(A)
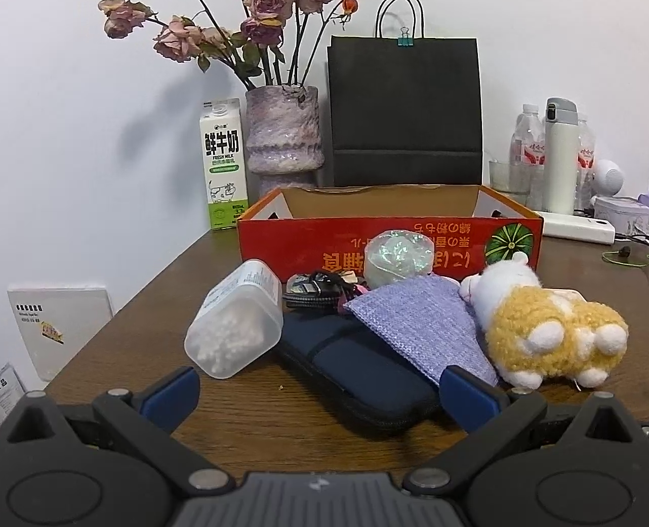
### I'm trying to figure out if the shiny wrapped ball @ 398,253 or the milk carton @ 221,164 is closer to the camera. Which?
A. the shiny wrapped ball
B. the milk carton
A

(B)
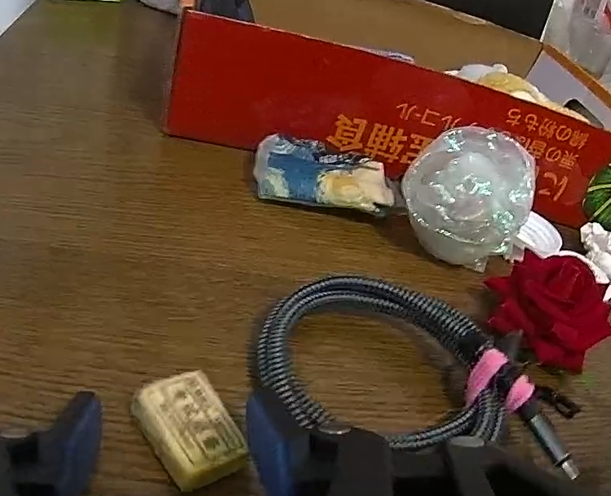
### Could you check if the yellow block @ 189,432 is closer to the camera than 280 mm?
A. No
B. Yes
B

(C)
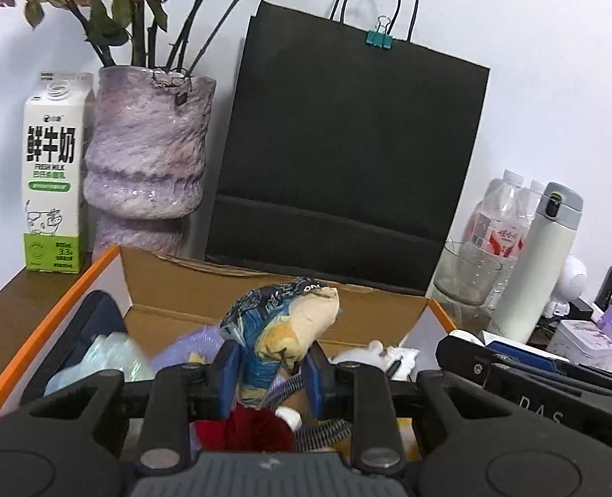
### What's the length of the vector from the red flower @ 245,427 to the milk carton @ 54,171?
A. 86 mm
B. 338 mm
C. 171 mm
B

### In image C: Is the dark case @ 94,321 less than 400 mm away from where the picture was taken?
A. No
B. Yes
B

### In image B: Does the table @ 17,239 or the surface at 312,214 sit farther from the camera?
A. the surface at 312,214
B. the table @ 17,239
A

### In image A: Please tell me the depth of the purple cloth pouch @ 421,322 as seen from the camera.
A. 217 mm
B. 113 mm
A

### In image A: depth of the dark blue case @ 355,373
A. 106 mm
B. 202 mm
B

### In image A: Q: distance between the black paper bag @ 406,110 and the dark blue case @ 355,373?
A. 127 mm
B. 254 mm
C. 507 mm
C

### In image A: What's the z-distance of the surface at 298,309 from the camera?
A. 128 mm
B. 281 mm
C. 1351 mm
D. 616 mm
B

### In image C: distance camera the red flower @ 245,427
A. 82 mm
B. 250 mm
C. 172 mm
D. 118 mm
C

